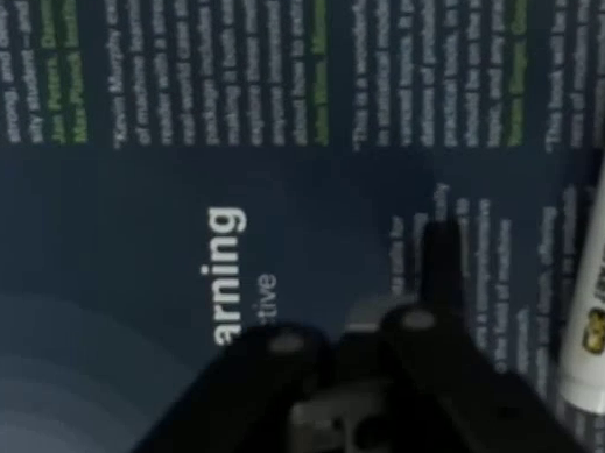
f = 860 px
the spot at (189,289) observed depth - 176 millimetres.
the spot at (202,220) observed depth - 171 millimetres.
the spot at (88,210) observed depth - 174 millimetres.
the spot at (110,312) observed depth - 180 millimetres.
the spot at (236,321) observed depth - 177 millimetres.
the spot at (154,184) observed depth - 170 millimetres.
